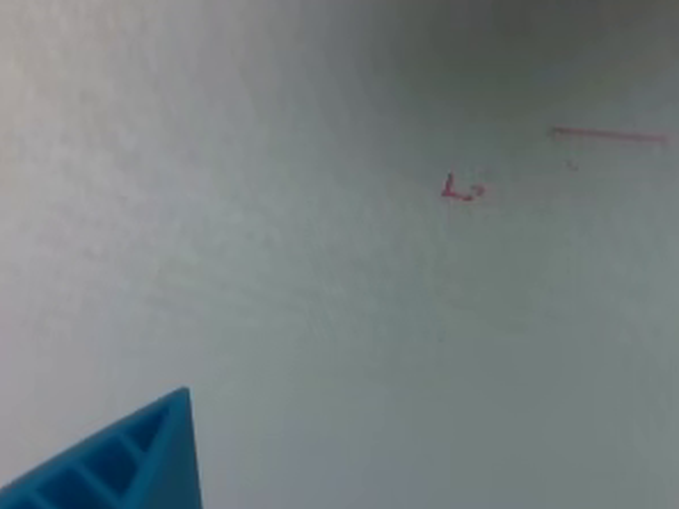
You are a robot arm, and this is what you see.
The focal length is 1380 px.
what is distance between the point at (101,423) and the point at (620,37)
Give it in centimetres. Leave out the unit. 19.9
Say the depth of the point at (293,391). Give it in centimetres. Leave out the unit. 43.2
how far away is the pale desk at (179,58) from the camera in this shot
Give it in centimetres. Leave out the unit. 39.5
